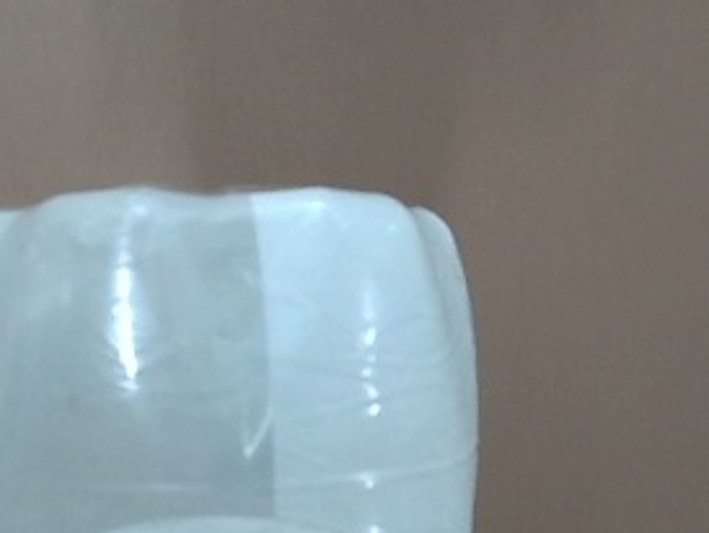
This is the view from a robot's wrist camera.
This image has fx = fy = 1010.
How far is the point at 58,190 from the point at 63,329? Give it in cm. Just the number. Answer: 20.5
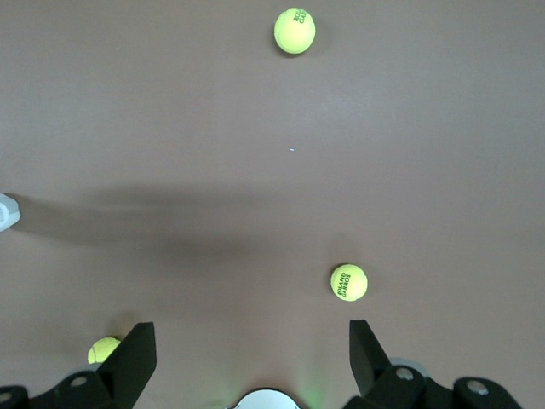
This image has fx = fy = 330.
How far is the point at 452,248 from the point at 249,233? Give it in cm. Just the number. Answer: 40.5
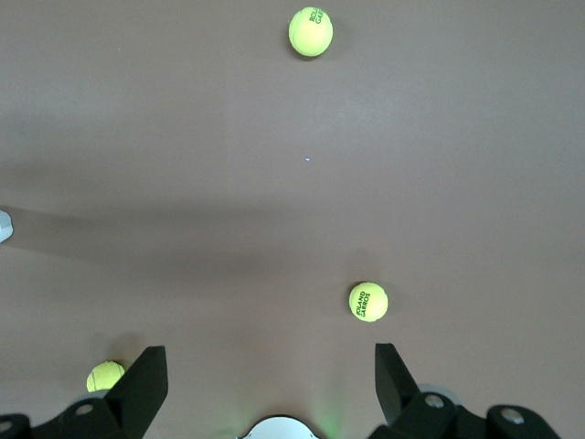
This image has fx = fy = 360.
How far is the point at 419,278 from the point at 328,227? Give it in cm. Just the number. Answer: 19.8
